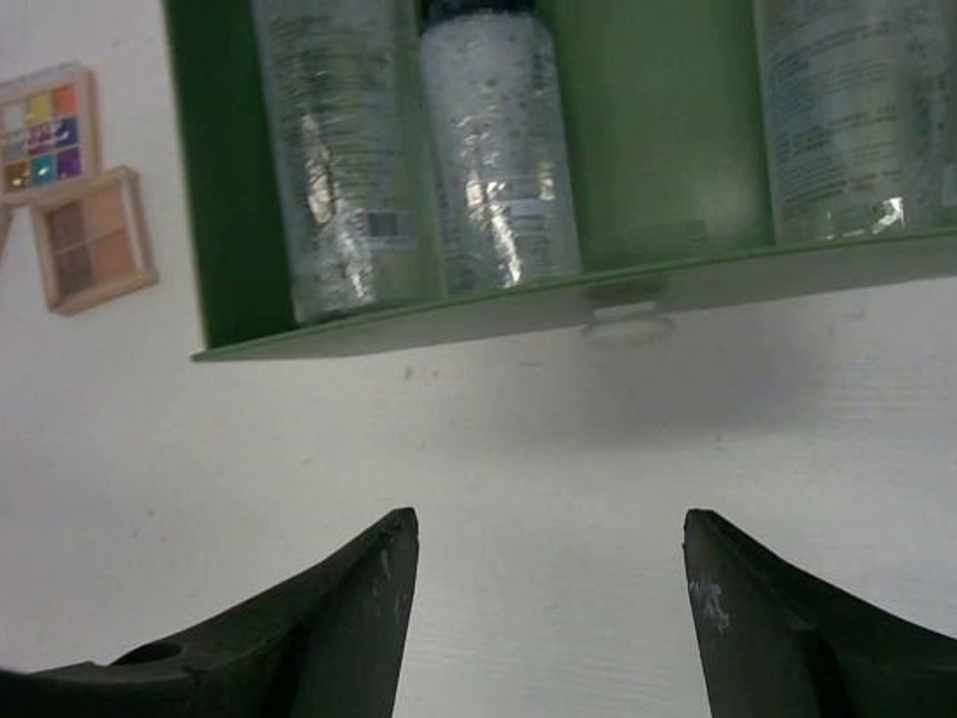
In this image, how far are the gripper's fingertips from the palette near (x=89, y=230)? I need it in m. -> approx. 0.379 m
